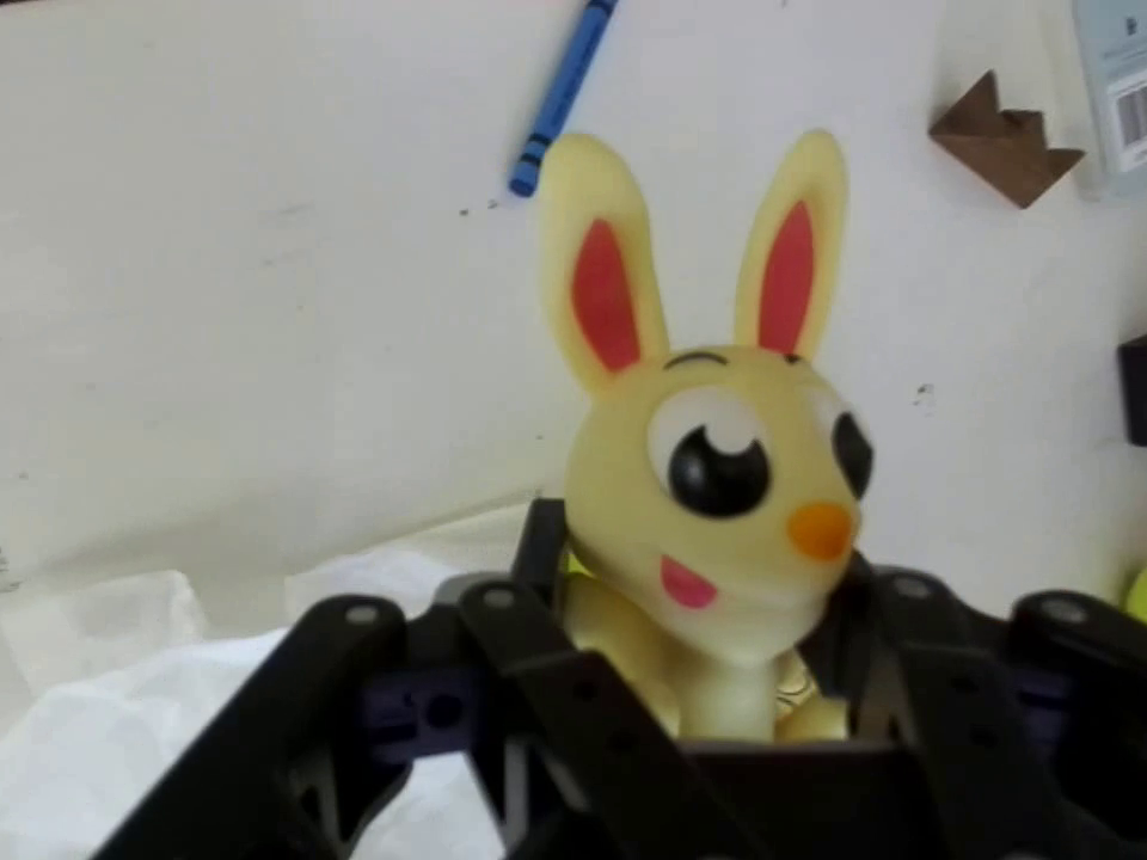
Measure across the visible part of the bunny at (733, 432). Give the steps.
True size ~ 4.5 cm
Endpoints: (573, 443), (858, 425)
Apparent size = sqrt((858 - 573)**2 + (443 - 425)**2) = 286 px
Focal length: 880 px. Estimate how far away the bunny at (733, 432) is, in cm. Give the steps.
Depth = focal length * true size / apparent size = 880 * 4.5 / 286 = 13.8 cm
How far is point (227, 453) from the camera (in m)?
0.21
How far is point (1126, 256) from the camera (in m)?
0.40
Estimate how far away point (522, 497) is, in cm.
25.3
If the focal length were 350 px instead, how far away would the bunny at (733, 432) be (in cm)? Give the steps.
Depth = focal length * true size / apparent size = 350 * 4.5 / 286 = 5.5 cm
